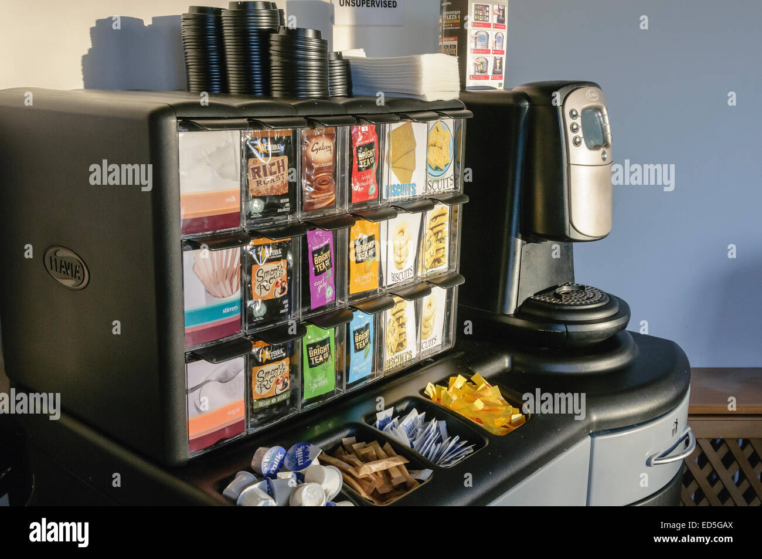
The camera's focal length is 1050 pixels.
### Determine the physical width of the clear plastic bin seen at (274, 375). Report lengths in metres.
around 0.078 metres

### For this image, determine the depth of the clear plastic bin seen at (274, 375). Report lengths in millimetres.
around 1506 millimetres

